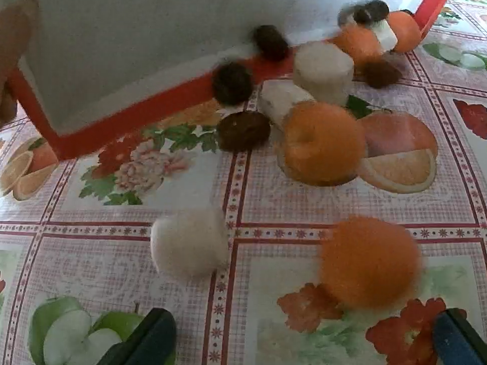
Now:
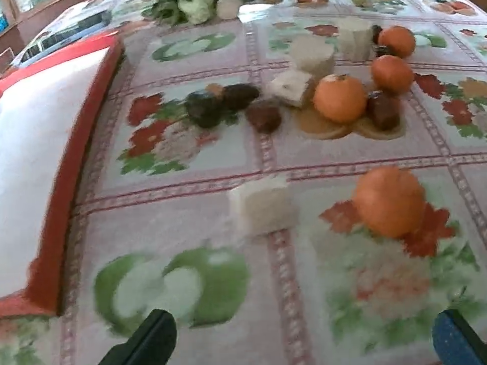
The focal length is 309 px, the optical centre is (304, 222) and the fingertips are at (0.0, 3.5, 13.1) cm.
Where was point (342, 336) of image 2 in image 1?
out of view
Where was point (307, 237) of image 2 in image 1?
[255, 328]
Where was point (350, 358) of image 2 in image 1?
out of view
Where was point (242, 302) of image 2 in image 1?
out of view
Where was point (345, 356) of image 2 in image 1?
out of view
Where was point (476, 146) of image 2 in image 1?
out of view
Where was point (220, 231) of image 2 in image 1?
[155, 295]
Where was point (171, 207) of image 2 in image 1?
[114, 250]
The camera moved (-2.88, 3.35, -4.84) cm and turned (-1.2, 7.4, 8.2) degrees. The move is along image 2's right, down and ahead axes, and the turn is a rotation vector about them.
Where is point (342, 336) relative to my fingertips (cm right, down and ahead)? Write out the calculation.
Same point in image 1: out of view, so can't triangulate
Depth by eye: about 13.1 cm
Right of the camera: about 1.7 cm
Down from the camera: about 5.1 cm
From the fingertips = (right, down, depth) - fingertips = (1.7, 5.1, 13.1) - (0.0, 3.5, 13.1) = (1.7, 1.6, 0.0) cm
Is that point where the fingertips would close? maybe
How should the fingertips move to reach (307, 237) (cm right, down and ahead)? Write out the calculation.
Same point in image 1: (255, 328)
Lens distortion: small
With the camera's turn undone = (255, 328) rotated by (1.2, -7.4, -8.2) degrees = (229, 332)
Shift in y = 332 - 237 = 95 px
Pixels from centre = 332 - 222 = 110 px
Depth = (focal length * move down - pixels from centre * move ahead) / shift = (309 * 3.35 - 110 * (-4.84)) / 95 = (1035.15 - (-532.4)) / 95 = 1567.55 / 95 = 16.5 cm
Right of the camera = (x - centre x) * depth / focal length = (307 - 304) * 16.5 / 309 = 0.2 cm
Down from the camera = (y - centre y) * depth / focal length = (237 - 222) * 16.5 / 309 = 0.8 cm
From the fingertips = (right, down, depth) - fingertips = (0.2, 0.8, 16.5) - (0.0, 3.5, 13.1) = (0.2, -2.7, 3.4) cm
Is that point where the fingertips would close? no
